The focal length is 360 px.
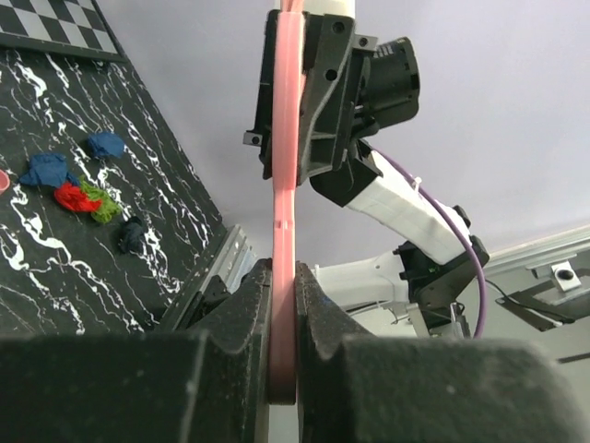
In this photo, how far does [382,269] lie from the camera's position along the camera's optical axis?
0.529 meters

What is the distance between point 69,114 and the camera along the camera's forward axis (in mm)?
490

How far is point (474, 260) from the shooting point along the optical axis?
45.2 cm

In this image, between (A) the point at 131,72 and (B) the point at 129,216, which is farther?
(A) the point at 131,72

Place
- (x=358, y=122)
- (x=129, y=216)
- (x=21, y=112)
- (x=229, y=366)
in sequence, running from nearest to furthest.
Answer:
(x=229, y=366) < (x=358, y=122) < (x=21, y=112) < (x=129, y=216)

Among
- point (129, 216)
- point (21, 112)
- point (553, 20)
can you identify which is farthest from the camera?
point (553, 20)

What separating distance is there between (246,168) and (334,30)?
0.564 metres

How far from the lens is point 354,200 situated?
40.1cm

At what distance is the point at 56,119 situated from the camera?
1.529ft

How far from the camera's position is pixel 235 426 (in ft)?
0.199

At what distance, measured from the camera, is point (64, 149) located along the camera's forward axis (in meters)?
0.460

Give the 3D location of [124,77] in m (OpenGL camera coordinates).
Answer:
(-0.293, 0.263, -0.642)

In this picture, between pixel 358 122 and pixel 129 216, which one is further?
pixel 129 216

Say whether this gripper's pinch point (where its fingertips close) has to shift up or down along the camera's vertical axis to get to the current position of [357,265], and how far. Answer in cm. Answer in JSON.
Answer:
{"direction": "down", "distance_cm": 4.3}

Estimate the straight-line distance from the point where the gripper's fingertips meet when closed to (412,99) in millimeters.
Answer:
253

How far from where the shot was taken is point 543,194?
741mm

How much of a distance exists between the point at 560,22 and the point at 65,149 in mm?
800

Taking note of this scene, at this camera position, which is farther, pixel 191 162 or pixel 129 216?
pixel 191 162

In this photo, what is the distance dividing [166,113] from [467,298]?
681mm

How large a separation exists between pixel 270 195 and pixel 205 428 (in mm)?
776

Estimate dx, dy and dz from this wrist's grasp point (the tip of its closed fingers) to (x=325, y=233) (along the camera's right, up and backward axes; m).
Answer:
(0.090, -0.004, -0.697)

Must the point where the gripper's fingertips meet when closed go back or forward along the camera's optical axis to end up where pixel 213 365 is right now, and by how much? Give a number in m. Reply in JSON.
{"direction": "back", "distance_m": 0.106}

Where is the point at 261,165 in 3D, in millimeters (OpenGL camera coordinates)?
(-58, 126, -777)

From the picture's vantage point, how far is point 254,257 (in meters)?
0.896

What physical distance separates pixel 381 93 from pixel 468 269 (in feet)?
0.910

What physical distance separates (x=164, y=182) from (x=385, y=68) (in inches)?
18.01

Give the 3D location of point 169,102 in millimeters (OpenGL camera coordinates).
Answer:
(-242, 246, -730)
